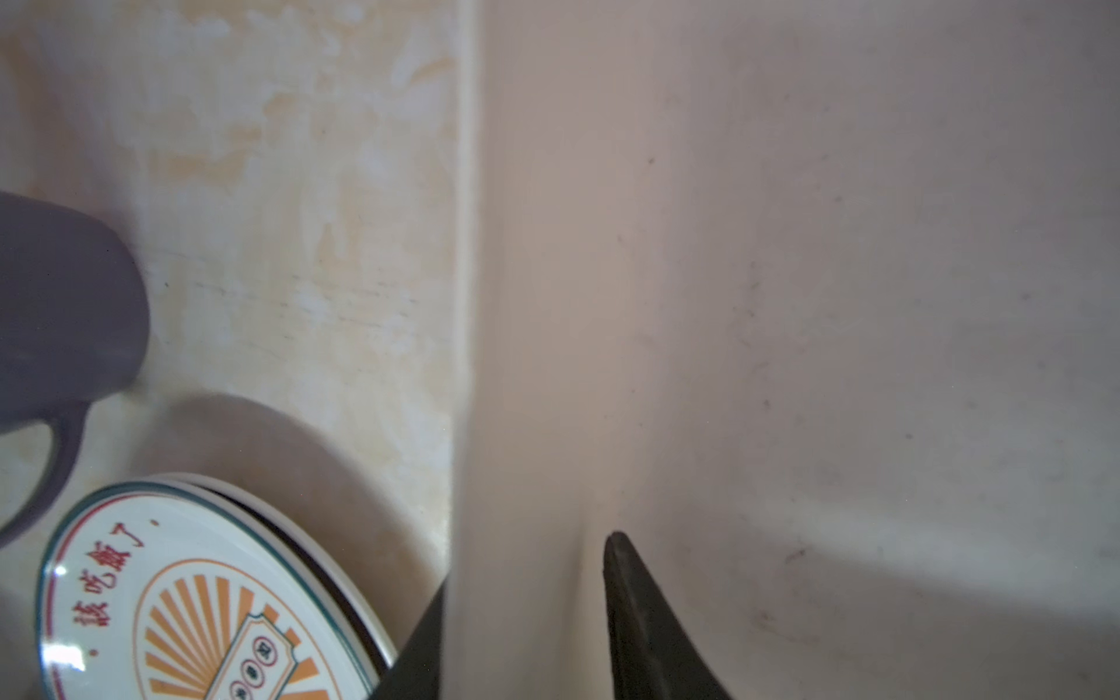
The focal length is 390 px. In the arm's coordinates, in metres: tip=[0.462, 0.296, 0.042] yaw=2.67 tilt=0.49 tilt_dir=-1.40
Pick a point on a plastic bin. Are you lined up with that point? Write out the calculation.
Plastic bin: at (849, 304)
Where the gripper would land: (567, 506)
Offset right in the image ≈ 0.068 m
Offset up in the image ≈ 0.057 m
Image right, in the arm's axes = (cos(yaw), sin(yaw)) = (cos(2.67), sin(2.67)) = (-0.891, 0.454)
Image up, in the arm's axes = (-sin(yaw), cos(yaw)) = (-0.454, -0.891)
Move = offset right × image right + offset up × image up = 0.068 × (-0.891, 0.454) + 0.057 × (-0.454, -0.891) = (-0.086, -0.020) m
Goal = tip + move = (0.462, 0.296) + (-0.086, -0.020) = (0.376, 0.276) m
Length of the move = √((-0.086)² + (-0.020)²) = 0.088 m
Lined up (within 0.02 m)? 0.088 ≥ 0.02, so no
